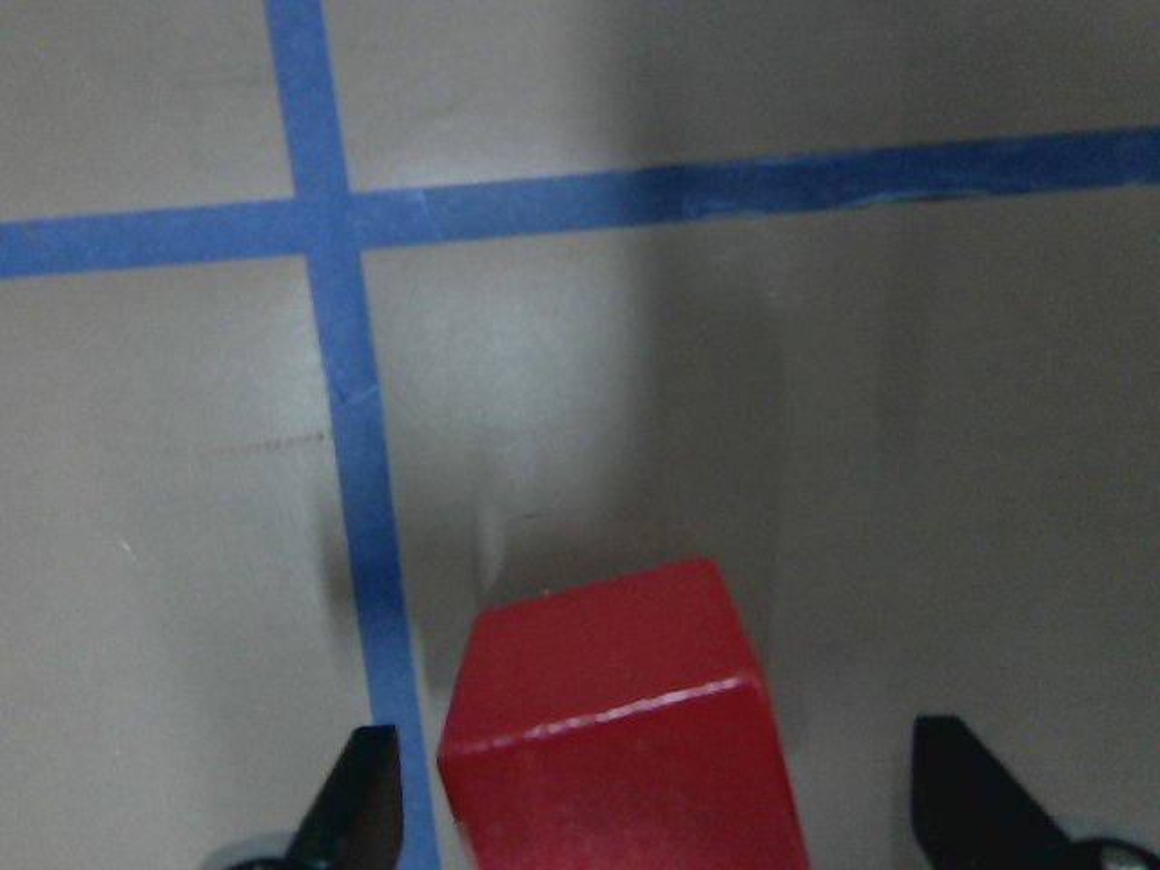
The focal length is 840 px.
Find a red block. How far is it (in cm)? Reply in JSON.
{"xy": [609, 744], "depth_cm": 12.5}
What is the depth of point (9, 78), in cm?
14.9
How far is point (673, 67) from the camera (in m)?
0.148
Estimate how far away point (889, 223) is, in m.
0.153
